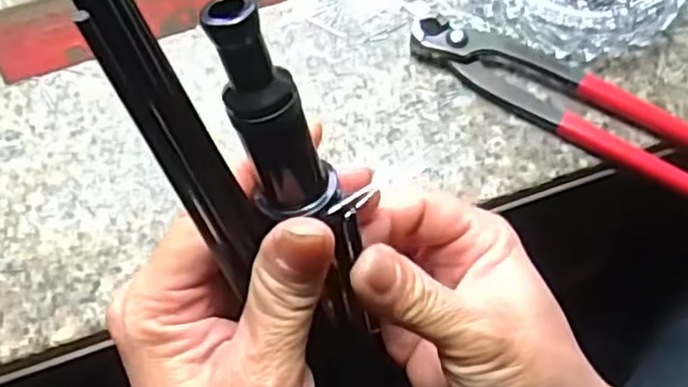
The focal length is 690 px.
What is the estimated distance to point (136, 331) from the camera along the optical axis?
0.20 meters

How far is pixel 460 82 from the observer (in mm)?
380

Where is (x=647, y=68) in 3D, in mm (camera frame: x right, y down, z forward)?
(171, -70, 380)

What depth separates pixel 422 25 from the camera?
380 millimetres

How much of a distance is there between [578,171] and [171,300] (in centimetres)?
23.7

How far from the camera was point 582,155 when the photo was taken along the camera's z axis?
0.36 m

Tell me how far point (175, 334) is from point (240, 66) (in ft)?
0.27

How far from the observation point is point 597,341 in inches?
21.32

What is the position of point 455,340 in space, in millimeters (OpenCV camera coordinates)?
(37, 48, 220)

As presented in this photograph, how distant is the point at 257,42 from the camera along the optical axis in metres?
0.17

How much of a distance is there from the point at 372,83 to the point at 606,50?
13.0cm

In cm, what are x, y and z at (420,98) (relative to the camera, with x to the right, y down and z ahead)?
(4.3, -5.1, 37.7)

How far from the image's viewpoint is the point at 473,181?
355 mm

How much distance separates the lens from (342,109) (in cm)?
37.6

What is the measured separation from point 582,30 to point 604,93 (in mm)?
37

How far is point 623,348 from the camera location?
52.4cm
